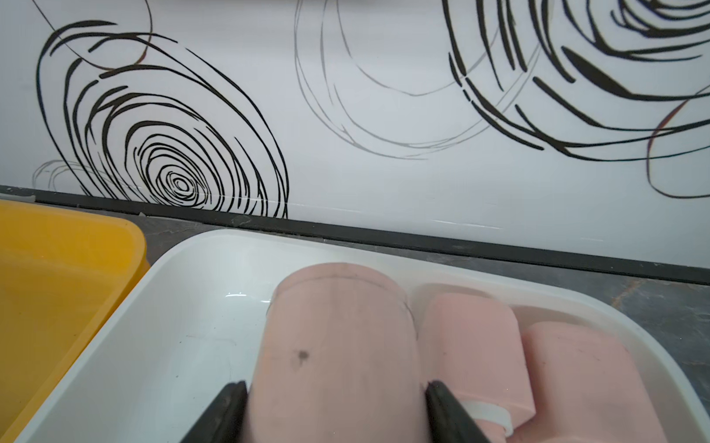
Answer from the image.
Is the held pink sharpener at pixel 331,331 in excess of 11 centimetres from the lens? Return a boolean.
false

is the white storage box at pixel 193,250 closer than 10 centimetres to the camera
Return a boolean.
false

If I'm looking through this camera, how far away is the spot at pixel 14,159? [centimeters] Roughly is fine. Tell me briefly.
38 centimetres.

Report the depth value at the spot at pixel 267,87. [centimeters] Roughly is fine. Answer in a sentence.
Its depth is about 29 centimetres.

